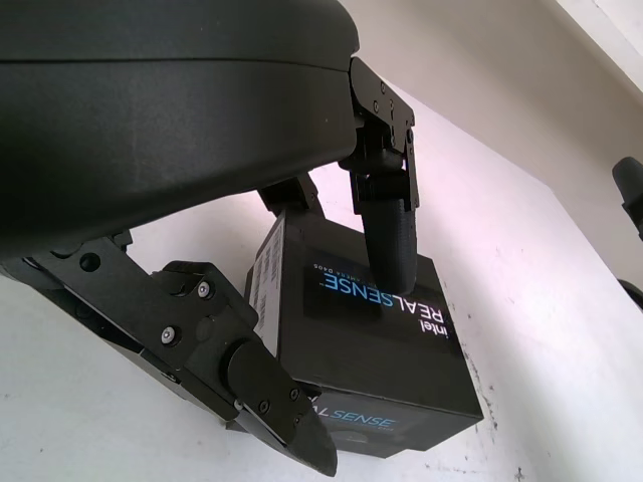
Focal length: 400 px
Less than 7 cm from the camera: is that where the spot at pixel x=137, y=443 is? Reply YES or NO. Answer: NO
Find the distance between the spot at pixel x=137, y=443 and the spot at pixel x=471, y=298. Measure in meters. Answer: approx. 0.287 m
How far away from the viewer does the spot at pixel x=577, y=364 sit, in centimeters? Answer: approx. 38.7 cm
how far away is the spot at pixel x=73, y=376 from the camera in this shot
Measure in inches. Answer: approx. 5.4 in
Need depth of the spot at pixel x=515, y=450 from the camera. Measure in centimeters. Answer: approx. 25.6 cm
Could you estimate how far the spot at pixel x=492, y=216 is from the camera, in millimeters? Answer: approx. 491 mm
